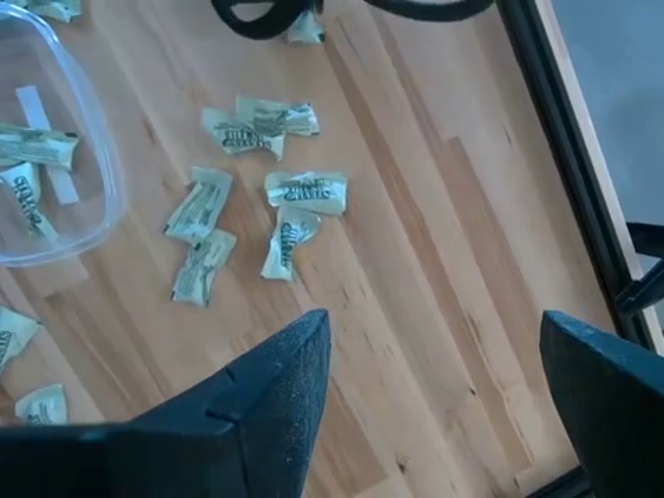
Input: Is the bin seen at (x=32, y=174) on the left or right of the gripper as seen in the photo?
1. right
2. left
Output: 2.
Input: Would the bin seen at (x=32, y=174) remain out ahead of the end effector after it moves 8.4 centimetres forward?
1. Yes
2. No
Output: 1.
